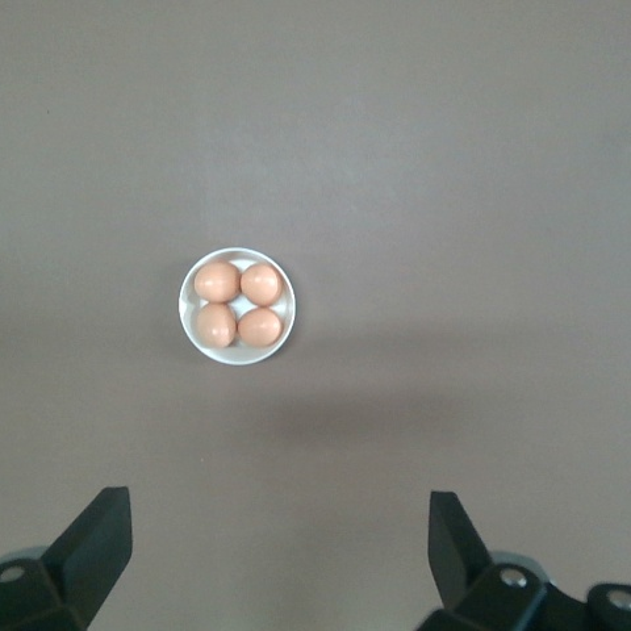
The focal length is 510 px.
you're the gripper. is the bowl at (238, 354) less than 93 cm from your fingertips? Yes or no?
yes

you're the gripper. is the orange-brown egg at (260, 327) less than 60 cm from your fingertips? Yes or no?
yes

